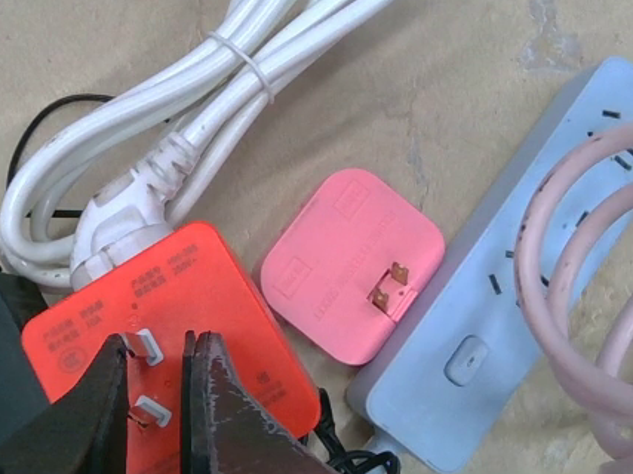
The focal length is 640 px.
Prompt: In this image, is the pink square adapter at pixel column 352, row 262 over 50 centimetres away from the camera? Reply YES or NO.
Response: NO

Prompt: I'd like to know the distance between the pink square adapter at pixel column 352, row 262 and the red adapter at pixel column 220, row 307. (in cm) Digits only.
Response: 9.8

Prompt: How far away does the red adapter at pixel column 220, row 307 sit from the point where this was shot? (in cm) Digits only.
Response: 15.4

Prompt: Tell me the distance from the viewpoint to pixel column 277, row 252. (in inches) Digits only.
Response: 9.2

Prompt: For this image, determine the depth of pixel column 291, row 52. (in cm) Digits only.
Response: 19.3

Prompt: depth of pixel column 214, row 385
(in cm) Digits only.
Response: 10.7

